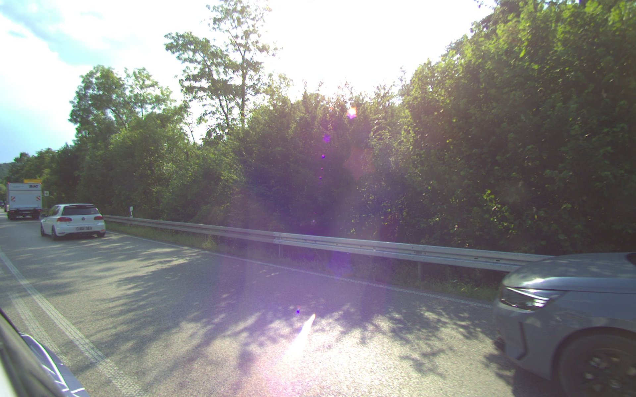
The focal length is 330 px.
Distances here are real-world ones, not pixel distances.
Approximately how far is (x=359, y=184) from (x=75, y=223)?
1041cm

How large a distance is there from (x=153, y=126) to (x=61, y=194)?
23.9m

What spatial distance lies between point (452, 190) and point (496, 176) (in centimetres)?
83

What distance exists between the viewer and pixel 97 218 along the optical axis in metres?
12.6

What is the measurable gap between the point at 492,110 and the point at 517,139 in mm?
898

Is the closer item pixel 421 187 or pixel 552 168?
pixel 552 168

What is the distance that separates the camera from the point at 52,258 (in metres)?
8.91

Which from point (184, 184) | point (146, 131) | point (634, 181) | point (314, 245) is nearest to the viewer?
point (634, 181)

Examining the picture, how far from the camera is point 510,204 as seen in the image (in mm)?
6330

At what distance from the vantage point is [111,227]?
13046 millimetres

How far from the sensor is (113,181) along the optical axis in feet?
67.1

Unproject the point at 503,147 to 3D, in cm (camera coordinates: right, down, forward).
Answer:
(343, -88, 596)

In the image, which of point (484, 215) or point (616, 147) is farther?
point (484, 215)

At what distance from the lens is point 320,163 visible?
32.9ft

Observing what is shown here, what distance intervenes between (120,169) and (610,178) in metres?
21.2

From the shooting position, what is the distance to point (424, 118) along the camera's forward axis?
6756 millimetres

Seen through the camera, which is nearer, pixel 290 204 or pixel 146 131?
pixel 290 204

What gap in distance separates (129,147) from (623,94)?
20.3 metres

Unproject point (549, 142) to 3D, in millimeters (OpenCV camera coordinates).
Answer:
(3981, -895, 5573)

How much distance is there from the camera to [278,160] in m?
10.5

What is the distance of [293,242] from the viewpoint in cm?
841

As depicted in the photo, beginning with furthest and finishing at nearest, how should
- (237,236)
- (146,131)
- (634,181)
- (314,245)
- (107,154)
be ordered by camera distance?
(107,154), (146,131), (237,236), (314,245), (634,181)

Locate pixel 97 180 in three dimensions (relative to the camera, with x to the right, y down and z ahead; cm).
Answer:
(-1327, -99, 2030)
